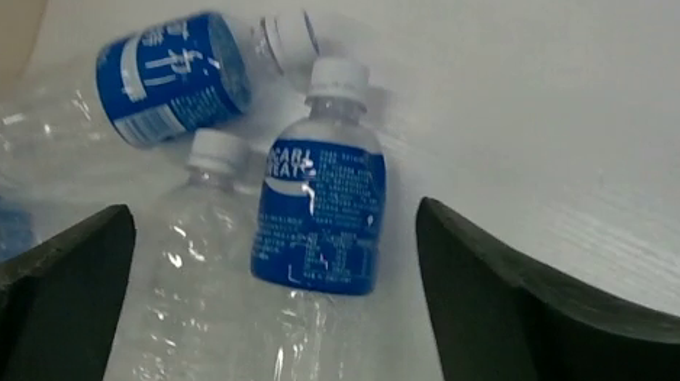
(1) A curtain drawn sideways across the camera's view hides the blue-labelled bottle located at (180, 77) sooner than the cap located at (338, 77). Was it drawn from the left or right?
Solution: left
(2) If the image is rotated 180 degrees, which side of the cap located at (338, 77) does the blue-labelled bottle located at (180, 77) end up on: right or left?
Solution: right
